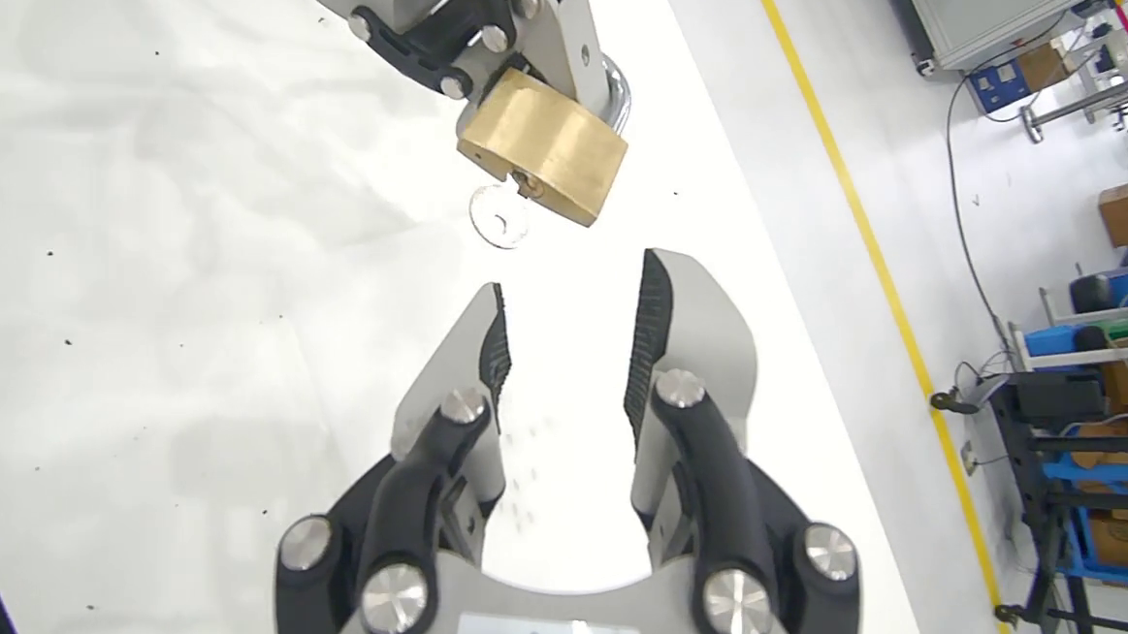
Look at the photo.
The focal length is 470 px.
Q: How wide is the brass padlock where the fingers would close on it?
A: 3.0 cm
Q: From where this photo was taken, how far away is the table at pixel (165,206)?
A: 25.4 cm
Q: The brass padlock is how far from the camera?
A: 13.2 cm
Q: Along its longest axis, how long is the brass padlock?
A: 4.6 cm
